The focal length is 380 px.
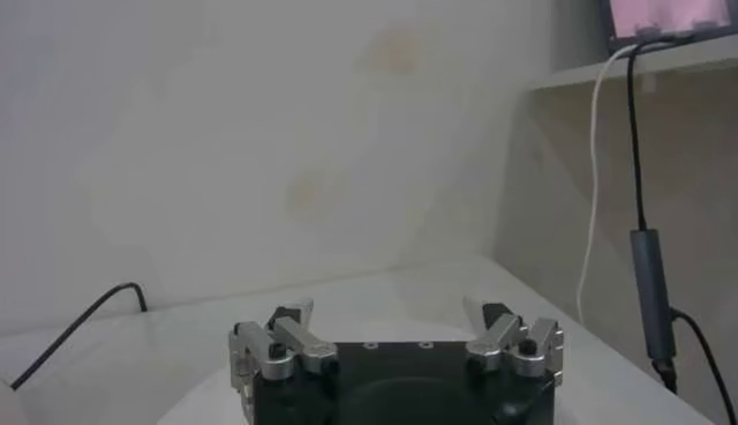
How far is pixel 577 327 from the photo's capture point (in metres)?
0.401

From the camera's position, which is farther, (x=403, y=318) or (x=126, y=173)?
(x=126, y=173)

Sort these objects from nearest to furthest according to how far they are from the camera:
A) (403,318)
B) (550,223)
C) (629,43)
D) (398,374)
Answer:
(398,374), (403,318), (629,43), (550,223)

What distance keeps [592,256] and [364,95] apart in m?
0.485

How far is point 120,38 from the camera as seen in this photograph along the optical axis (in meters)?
0.484

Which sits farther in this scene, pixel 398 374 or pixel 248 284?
pixel 248 284

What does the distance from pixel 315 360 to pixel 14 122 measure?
59.8cm

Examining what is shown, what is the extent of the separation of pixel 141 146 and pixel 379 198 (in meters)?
0.340

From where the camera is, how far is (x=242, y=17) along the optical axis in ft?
1.642

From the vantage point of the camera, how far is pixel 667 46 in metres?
0.374

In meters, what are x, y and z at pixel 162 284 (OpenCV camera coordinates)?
(-0.308, 0.095, 0.553)

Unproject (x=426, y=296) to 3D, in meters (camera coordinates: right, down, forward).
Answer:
(0.072, 0.102, 0.508)

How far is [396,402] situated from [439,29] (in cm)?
54.3

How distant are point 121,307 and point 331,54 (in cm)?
47.2

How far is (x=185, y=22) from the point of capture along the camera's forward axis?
0.490 meters

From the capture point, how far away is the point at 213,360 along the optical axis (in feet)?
1.355

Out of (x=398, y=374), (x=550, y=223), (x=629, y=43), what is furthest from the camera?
(x=550, y=223)

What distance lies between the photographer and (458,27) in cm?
55.1

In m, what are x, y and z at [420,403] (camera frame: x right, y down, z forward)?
(0.017, 0.063, 0.130)

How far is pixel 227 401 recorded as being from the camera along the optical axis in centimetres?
32.7

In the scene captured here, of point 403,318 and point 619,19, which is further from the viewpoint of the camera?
point 619,19

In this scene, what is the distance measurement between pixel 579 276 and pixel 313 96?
1.795 feet

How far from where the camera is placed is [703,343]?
1.280 ft
